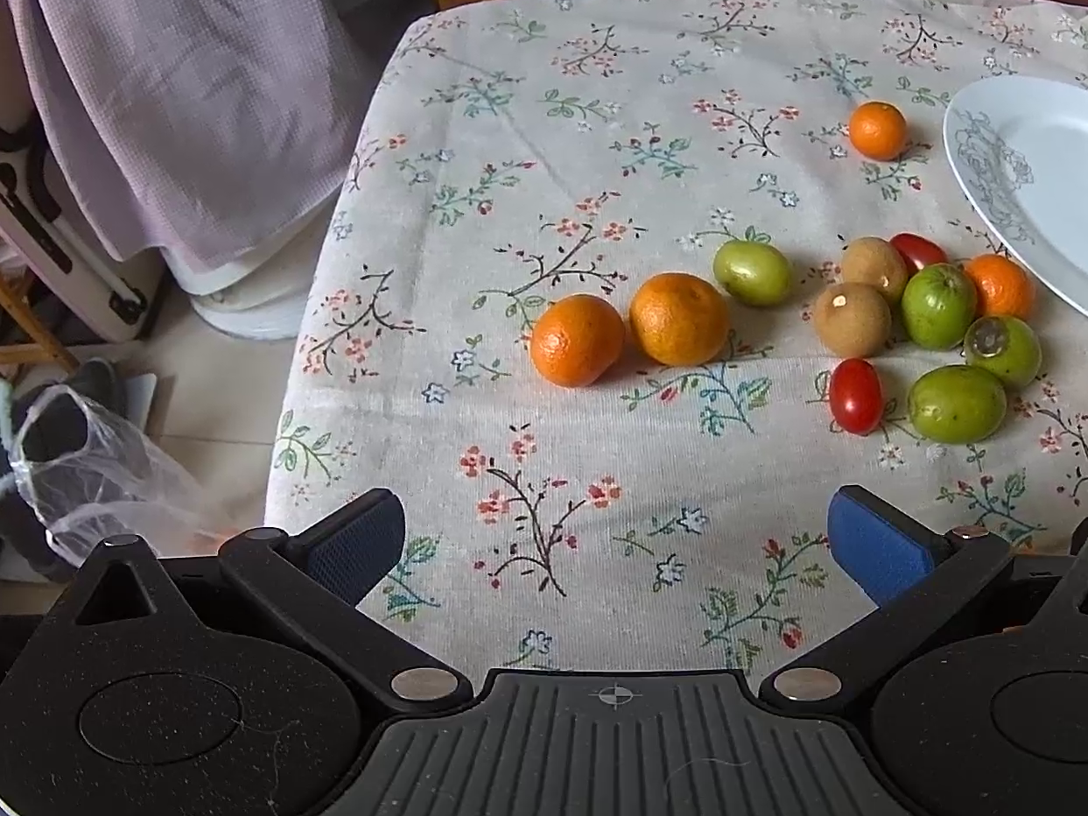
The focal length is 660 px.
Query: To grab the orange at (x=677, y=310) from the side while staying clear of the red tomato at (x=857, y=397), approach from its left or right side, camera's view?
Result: left
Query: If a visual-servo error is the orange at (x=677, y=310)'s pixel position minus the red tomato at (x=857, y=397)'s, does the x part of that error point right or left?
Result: left
